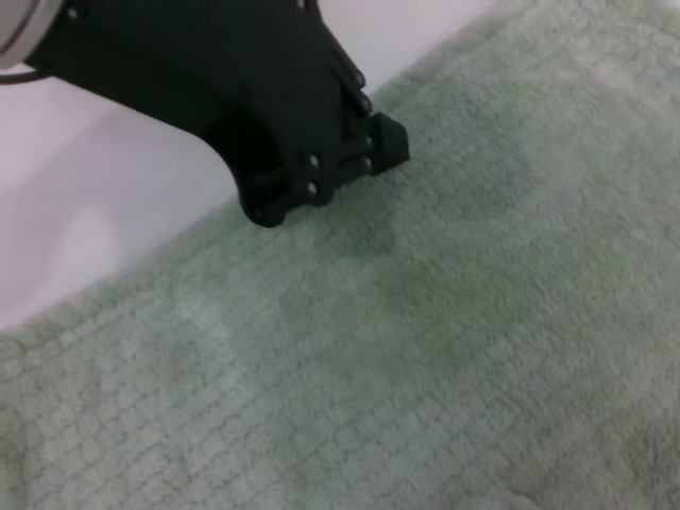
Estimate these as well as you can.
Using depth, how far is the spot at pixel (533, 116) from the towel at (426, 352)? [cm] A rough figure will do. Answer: 11 centimetres
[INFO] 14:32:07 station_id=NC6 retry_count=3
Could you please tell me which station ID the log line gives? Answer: NC6
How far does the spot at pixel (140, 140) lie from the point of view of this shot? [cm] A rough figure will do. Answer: 29 centimetres
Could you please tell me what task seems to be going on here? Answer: The gripper seems to be handling or getting ready to handle the cloth, though the exact task isn't clear.
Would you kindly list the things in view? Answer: A black gripper, a greenish-grey cloth, a white surface
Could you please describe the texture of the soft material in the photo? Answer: It looks fuzzy, with a grid-like pattern of small raised patches across part of it.
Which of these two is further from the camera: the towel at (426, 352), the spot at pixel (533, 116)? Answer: the spot at pixel (533, 116)
